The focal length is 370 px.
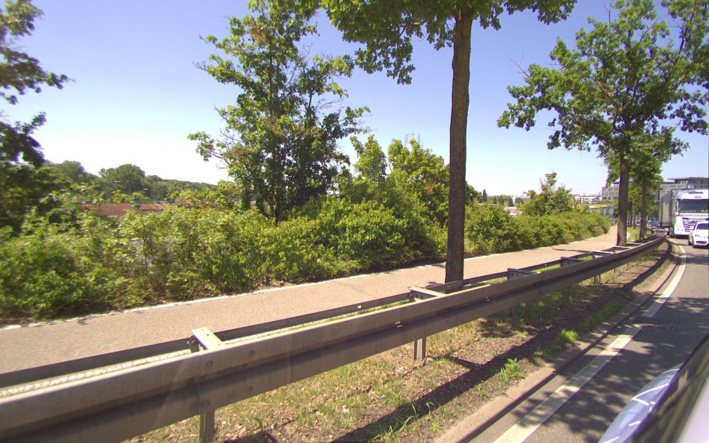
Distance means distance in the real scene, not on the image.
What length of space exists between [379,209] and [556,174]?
2728 centimetres

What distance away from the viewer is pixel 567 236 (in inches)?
748

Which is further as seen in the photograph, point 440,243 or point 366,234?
point 440,243

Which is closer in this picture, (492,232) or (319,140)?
(319,140)

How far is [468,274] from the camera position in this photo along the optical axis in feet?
26.5

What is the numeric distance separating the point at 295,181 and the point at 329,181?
1.42m

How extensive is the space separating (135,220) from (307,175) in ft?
21.6

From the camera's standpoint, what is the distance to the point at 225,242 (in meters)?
5.89

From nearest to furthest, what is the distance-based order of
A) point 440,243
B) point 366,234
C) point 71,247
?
point 71,247 < point 366,234 < point 440,243

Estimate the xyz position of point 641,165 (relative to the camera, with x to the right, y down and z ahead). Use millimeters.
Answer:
(16865, -2852, 21162)

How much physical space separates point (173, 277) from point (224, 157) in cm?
332

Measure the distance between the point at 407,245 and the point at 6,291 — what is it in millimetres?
7559

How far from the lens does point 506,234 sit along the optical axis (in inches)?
532

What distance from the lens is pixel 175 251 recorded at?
608 centimetres

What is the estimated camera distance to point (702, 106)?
1332 centimetres

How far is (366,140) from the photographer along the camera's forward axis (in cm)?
1473

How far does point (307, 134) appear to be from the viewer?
28.8 feet

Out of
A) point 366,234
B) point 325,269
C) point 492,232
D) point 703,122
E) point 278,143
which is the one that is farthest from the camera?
point 703,122

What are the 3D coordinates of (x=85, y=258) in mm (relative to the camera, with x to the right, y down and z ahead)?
(-3523, 528, 4881)

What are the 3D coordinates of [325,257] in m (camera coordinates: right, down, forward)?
(-0.51, 0.80, 7.62)

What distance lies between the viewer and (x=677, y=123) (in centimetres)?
2958

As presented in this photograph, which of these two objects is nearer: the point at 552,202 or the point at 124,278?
the point at 124,278

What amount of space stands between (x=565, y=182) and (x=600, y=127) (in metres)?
18.9
